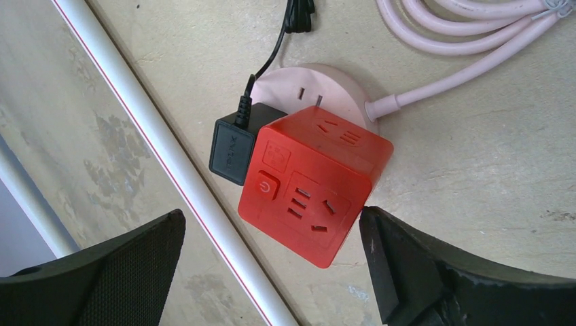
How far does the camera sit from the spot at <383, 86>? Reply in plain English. Seen from the camera, the spot at <383, 86> lies at a depth of 0.189 m.
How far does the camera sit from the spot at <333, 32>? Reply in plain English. Seen from the camera, the spot at <333, 32> lies at a depth of 0.192 m.
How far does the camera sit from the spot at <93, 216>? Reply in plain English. Seen from the camera, the spot at <93, 216> lies at a depth of 0.438 m.
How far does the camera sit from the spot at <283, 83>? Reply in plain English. Seen from the camera, the spot at <283, 83> lies at a depth of 0.188 m.
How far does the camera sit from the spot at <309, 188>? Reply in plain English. Seen from the camera, the spot at <309, 188> lies at a depth of 0.135 m.
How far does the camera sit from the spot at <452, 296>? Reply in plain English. Seen from the camera, the spot at <452, 296> lies at a depth of 0.075 m.
